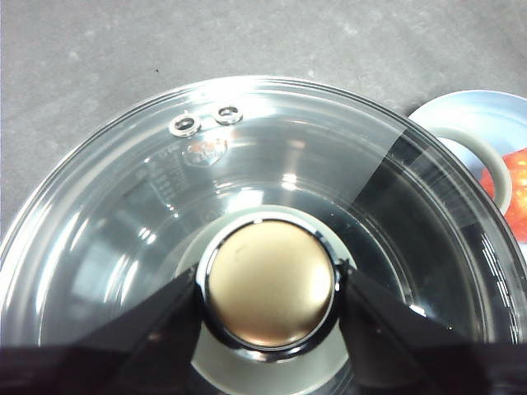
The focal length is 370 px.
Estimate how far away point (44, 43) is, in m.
0.40
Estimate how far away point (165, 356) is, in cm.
9.6
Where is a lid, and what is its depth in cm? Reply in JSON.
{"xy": [209, 154], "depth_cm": 17.8}
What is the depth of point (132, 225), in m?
0.17
